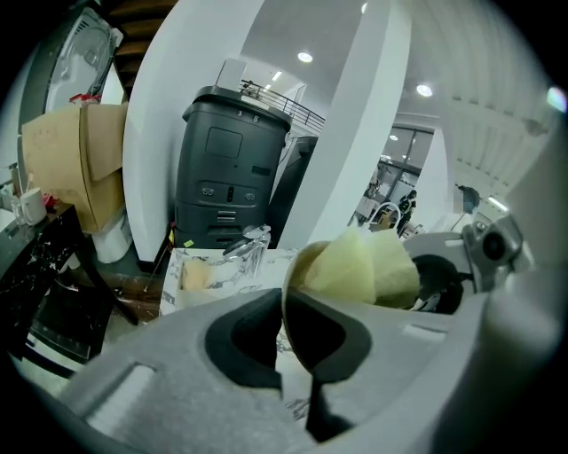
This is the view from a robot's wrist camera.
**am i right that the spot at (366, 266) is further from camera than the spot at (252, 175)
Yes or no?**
No

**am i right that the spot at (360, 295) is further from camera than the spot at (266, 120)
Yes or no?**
No

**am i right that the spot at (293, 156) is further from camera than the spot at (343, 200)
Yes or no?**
Yes

